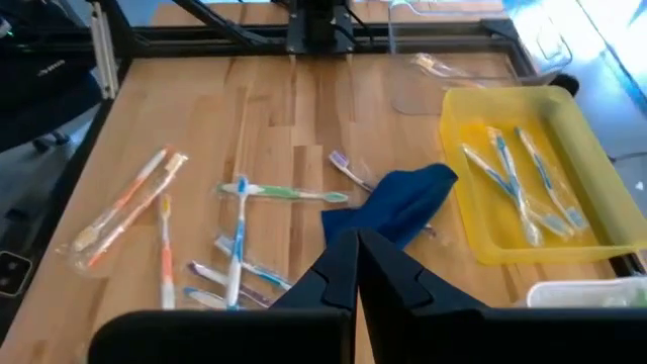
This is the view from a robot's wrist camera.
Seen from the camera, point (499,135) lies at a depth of 50.9 centimetres.
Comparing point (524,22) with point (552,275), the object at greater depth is point (524,22).
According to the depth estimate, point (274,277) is 39.7 centimetres from the camera.
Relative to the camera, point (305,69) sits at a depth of 60.7 centimetres.
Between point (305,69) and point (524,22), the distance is 43.7 centimetres.
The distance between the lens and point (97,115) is 54.7 centimetres.
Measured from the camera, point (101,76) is 56.4 centimetres away.
